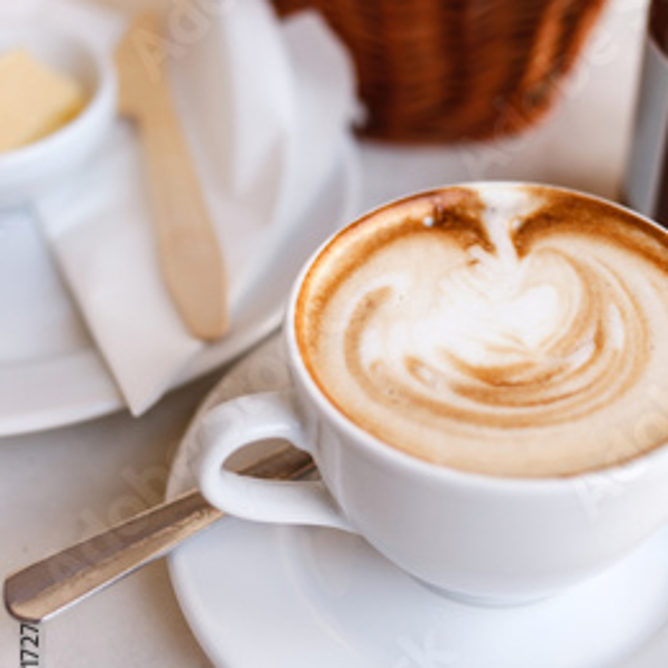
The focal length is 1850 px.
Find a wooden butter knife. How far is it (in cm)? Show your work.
Location: (172, 182)
Opposite edges: (134, 21), (211, 339)
Size in the image = sqrt((211 - 134)**2 + (339 - 21)**2) = 327 px
Actual size ~ 10.1 cm
Depth = focal length * actual size / size in the image = 1850 * 10.1 / 327 = 57.1 cm
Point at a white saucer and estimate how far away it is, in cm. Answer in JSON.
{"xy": [518, 661], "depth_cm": 44.3}
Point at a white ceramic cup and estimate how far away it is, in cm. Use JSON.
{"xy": [451, 500], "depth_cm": 41.4}
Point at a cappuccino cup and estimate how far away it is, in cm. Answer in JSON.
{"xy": [492, 387], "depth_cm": 43.8}
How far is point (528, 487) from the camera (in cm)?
40.9
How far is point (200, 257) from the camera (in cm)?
54.7
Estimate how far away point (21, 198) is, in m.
0.571
